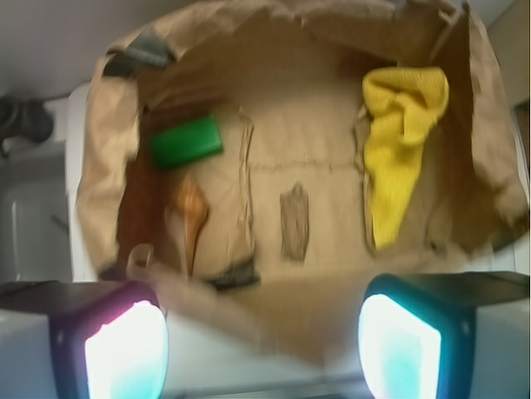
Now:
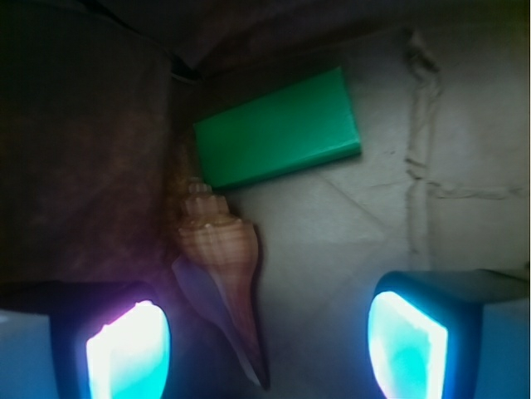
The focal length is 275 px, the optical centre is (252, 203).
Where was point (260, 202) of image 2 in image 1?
[179, 172]
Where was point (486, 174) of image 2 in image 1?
[268, 160]
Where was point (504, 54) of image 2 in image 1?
[278, 114]
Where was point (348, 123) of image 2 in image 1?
[215, 138]
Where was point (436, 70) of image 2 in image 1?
[251, 120]
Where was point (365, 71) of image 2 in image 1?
[225, 118]
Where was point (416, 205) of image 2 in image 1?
[243, 172]
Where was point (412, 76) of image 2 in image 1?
[242, 122]
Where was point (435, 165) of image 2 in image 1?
[250, 157]
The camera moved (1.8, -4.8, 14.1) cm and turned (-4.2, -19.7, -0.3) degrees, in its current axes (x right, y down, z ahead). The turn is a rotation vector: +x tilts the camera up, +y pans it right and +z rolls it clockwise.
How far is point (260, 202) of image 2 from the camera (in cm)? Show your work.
Match in image 1: (179, 172)
Lens distortion: small
With the camera's turn undone = (179, 172) rotated by (4.2, 19.7, 0.3) degrees = (275, 152)
Shift in y = 152 - 202 = -50 px
Pixels from centre = 152 - 203 = -51 px
Depth = (focal length * move down - pixels from centre * move ahead) / shift = (275 * (-4.8) - (-51) * 14.1) / (-50) = (-1320 - (-719.1)) / (-50) = -600.9 / (-50) = 12.0 cm
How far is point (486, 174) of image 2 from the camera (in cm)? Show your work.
Match in image 1: (268, 160)
Lens distortion: too large to triangulate
Depth by eye: about 8.9 cm
